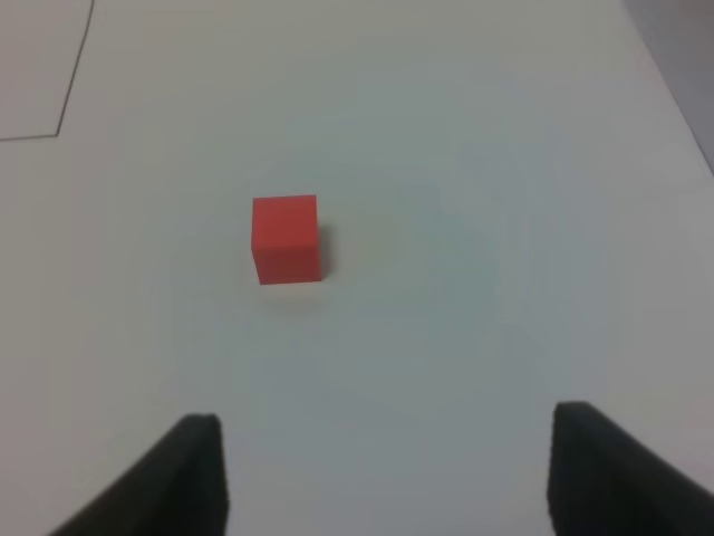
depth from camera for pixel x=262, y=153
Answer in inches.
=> I'd estimate 19.4 inches.
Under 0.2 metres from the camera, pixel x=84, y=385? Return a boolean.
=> false
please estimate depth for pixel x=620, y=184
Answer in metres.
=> 0.465 metres.
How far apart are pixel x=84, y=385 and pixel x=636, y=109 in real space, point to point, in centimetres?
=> It's about 42.9 centimetres.
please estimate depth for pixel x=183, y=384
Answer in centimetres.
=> Close to 38.2 centimetres.
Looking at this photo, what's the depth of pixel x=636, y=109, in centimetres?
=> Somewhere near 51.1 centimetres.
